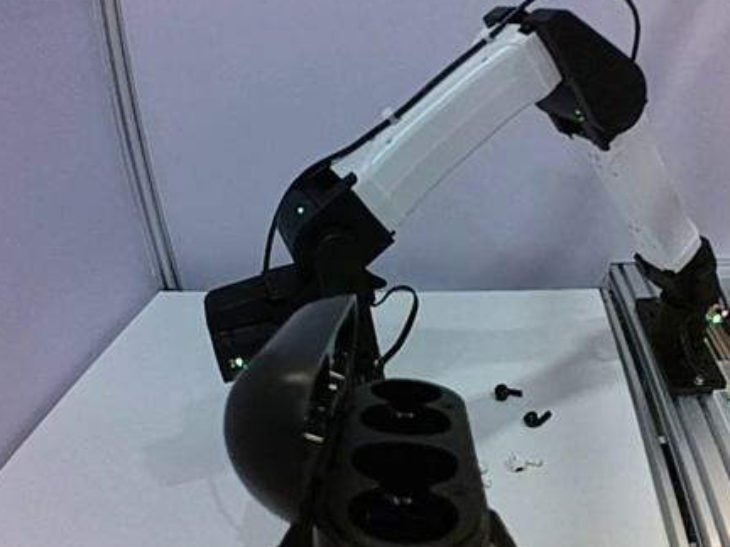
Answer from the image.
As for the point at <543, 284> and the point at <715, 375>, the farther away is the point at <543, 284>.
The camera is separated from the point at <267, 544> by 468 millimeters.
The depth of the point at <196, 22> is 774 millimeters.
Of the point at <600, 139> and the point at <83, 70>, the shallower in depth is the point at <600, 139>.
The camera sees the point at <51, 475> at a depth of 556 millimeters.
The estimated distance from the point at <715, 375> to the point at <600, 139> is 328 millimeters.
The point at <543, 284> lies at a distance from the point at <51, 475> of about 731 millimeters.
